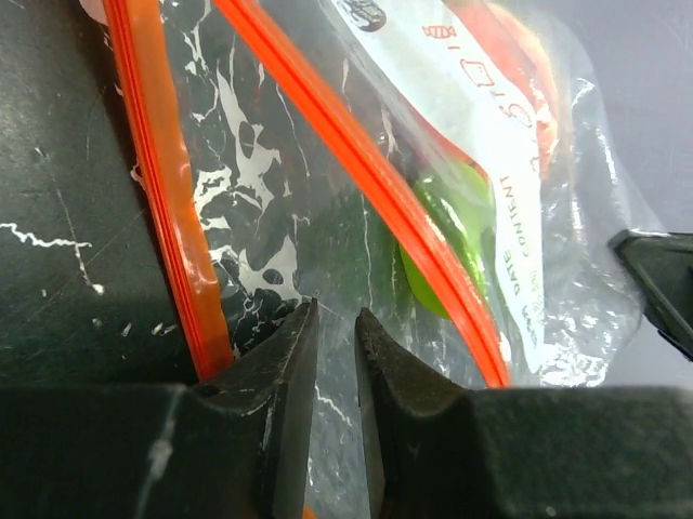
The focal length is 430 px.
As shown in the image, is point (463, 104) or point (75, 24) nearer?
point (75, 24)

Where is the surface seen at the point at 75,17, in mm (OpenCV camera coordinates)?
(-50, -47, 80)

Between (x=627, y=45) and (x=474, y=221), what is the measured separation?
0.502 m

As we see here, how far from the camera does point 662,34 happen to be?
0.474m

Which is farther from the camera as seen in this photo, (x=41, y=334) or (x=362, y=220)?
(x=362, y=220)

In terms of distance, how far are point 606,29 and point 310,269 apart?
0.550 m

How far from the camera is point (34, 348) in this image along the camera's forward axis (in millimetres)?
78

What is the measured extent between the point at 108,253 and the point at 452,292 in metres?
0.085

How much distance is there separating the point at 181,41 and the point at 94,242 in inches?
2.05

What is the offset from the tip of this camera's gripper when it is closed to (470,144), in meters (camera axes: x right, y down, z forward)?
(0.051, -0.063, 0.009)

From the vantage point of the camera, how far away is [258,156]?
4.95 inches

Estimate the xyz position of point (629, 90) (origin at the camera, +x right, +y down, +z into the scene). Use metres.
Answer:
(0.348, -0.206, 0.501)

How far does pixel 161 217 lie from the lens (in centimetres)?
9.8

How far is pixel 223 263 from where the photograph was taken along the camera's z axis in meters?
0.117

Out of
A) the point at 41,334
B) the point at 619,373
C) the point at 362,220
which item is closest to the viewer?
the point at 41,334

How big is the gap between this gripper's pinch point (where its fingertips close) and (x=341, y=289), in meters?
0.025

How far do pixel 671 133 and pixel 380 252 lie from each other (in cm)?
49.8

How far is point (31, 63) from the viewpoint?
0.245 ft

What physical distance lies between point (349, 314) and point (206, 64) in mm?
109

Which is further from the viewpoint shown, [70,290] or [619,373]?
[619,373]

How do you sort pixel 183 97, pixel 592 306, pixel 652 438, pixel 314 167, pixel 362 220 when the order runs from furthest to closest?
1. pixel 592 306
2. pixel 362 220
3. pixel 314 167
4. pixel 183 97
5. pixel 652 438

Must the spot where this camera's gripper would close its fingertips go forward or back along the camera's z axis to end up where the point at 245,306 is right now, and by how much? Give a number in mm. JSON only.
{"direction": "back", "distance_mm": 24}

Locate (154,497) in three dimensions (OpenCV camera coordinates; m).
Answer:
(-0.017, 0.021, 0.038)

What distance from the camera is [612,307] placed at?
0.225 m

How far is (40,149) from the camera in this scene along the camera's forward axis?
77mm

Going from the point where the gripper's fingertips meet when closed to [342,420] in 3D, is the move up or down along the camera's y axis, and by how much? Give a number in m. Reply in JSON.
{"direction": "down", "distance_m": 0.048}

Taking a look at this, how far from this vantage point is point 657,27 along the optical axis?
0.475 m
